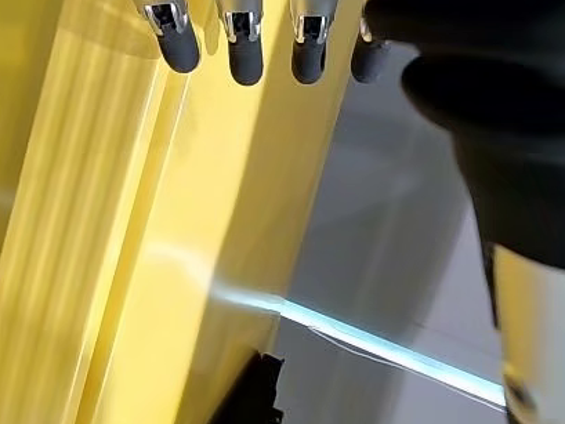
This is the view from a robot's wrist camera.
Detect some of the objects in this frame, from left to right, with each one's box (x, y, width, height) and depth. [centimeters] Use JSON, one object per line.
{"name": "black plastic part", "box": [157, 23, 43, 50], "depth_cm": 14.7}
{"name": "white light strip", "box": [217, 289, 289, 120], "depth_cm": 66.9}
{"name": "black plastic part", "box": [228, 37, 36, 49], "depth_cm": 16.8}
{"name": "black plastic part", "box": [291, 36, 35, 48], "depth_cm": 16.4}
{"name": "black plastic part", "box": [351, 35, 39, 49], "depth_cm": 16.0}

